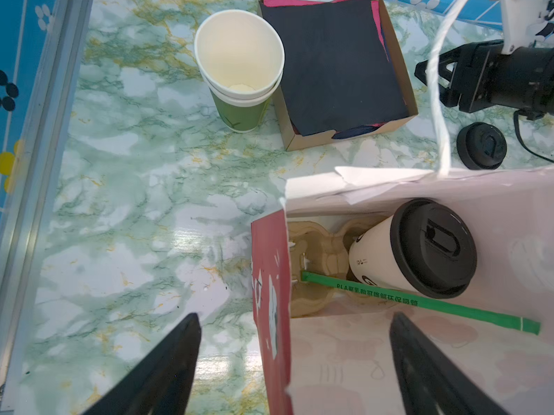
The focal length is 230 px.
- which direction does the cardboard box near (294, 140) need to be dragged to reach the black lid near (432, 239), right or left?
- Right
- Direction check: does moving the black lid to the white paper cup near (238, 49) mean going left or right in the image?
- Left
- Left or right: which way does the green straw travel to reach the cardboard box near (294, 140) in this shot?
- Left
